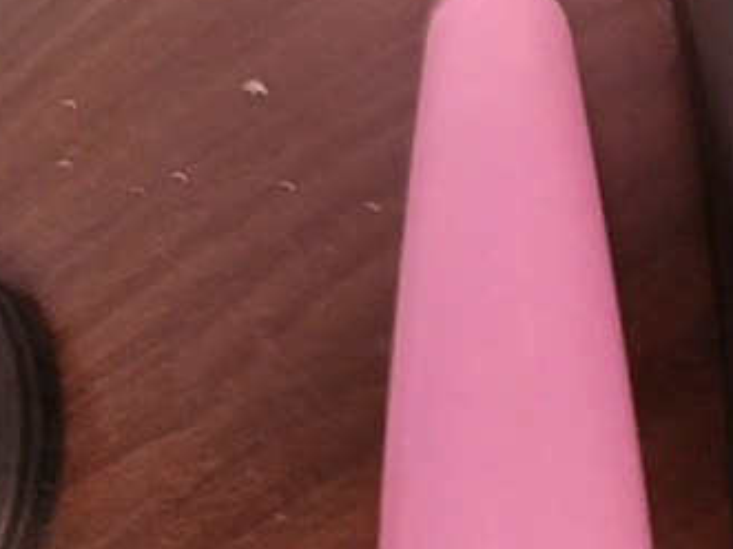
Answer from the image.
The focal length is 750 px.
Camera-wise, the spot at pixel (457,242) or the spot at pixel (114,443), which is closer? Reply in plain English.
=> The spot at pixel (457,242), by the look of it.
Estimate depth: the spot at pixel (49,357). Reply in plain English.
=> That's 20.5 cm.
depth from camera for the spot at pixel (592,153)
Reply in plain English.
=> Estimated at 15.5 cm.
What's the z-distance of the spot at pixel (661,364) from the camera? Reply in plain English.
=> 14.8 cm from the camera.
